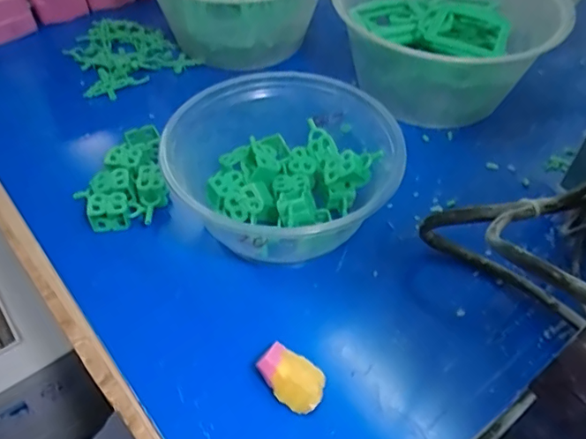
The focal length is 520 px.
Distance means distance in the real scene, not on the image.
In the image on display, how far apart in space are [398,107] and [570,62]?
0.173 meters

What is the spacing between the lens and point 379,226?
0.330 m

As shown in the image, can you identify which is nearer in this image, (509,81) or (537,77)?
(509,81)

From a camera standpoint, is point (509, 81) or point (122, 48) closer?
point (509, 81)

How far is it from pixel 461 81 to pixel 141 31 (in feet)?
0.933

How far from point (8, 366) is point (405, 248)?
342 mm

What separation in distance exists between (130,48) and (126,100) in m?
0.069

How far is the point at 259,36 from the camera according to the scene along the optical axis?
41.9 centimetres

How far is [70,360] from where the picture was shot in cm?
44.7

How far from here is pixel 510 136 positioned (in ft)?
1.285

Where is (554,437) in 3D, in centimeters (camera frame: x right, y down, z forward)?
(10.0, 8.3, 19.7)

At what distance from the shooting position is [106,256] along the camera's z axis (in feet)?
1.053

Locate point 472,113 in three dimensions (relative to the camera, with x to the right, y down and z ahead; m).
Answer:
(0.132, -0.078, 0.382)

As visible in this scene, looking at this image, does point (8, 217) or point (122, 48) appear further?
point (122, 48)

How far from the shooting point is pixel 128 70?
429mm

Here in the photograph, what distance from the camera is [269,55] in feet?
1.411

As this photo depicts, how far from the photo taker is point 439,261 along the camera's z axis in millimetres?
317

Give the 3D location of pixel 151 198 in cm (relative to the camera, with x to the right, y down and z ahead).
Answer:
(-9.0, -1.3, 32.8)

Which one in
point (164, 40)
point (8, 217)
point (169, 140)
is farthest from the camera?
point (164, 40)

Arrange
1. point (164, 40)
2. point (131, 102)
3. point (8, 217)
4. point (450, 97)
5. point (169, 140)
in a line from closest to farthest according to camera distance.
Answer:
point (169, 140) → point (8, 217) → point (450, 97) → point (131, 102) → point (164, 40)

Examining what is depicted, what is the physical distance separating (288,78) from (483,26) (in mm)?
165

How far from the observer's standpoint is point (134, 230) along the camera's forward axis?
329 millimetres

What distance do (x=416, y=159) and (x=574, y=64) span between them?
19.2 centimetres
